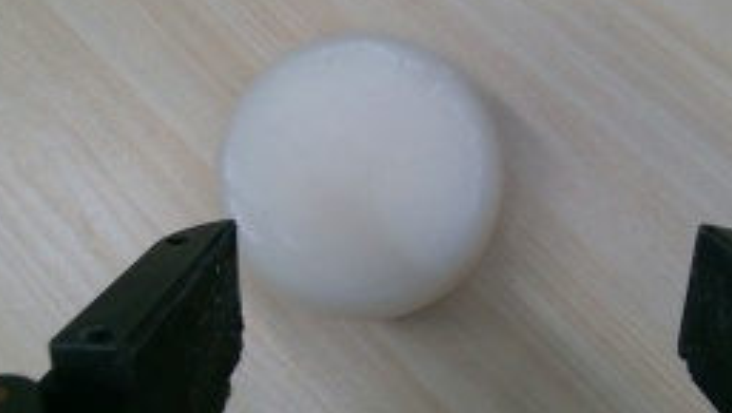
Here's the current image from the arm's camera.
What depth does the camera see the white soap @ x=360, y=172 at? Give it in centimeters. 13.4 centimeters
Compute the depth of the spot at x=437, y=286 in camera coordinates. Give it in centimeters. 13.3 centimeters
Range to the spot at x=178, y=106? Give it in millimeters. 177 millimeters
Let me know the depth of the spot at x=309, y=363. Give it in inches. 6.5 inches
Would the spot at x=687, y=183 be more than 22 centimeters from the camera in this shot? No
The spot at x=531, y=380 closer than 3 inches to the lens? No
